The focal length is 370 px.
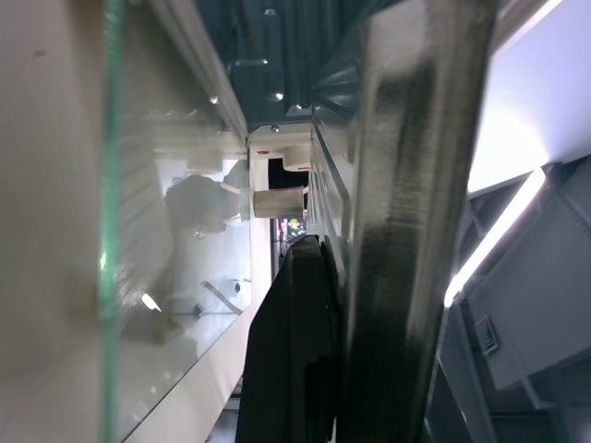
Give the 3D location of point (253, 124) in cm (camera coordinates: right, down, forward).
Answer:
(-3.6, -8.5, 31.5)

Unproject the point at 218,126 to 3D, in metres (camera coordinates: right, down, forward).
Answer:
(-0.054, -0.067, 0.255)

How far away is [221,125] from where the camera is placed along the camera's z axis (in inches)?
10.24

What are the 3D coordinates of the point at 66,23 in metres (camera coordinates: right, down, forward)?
(-0.068, -0.059, 0.107)

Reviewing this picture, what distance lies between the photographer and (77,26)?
11.1 cm

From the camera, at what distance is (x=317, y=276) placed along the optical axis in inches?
2.86

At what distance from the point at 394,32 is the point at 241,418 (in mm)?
60

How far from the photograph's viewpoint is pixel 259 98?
28.6 centimetres

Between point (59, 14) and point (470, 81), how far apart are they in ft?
0.382

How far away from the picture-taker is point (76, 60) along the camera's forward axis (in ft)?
0.364

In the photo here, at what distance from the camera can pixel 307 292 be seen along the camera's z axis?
2.72 inches

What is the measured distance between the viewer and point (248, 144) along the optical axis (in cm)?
34.0

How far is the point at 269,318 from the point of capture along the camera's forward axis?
0.219ft

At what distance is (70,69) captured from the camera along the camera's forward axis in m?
0.109
